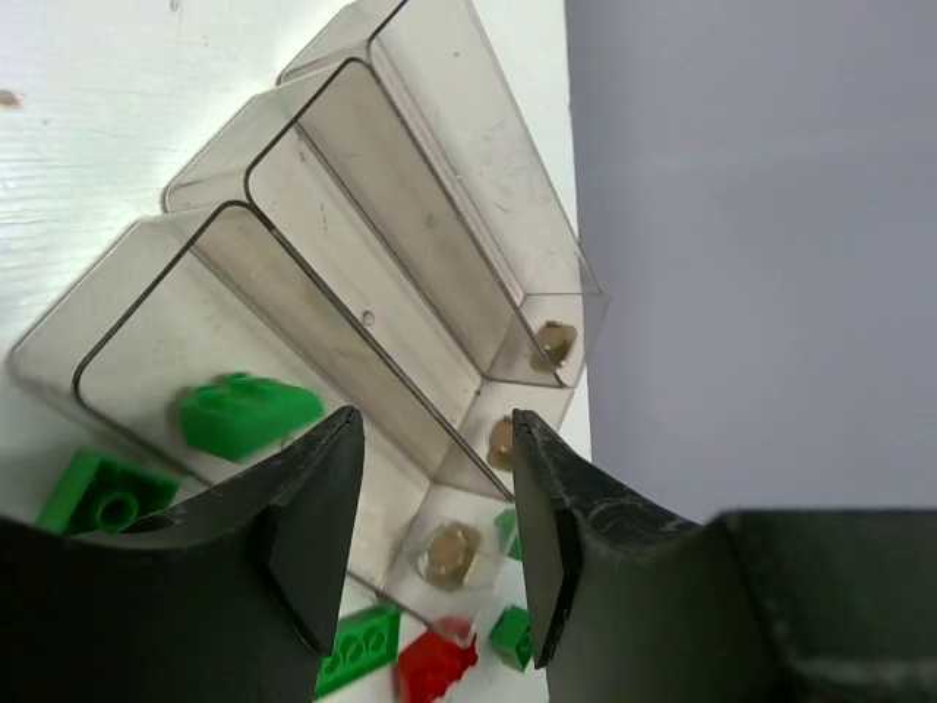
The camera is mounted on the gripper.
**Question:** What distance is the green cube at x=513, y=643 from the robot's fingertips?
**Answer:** roughly 13.0 inches

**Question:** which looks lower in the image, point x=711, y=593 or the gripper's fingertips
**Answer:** point x=711, y=593

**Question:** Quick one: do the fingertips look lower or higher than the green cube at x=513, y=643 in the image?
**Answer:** higher

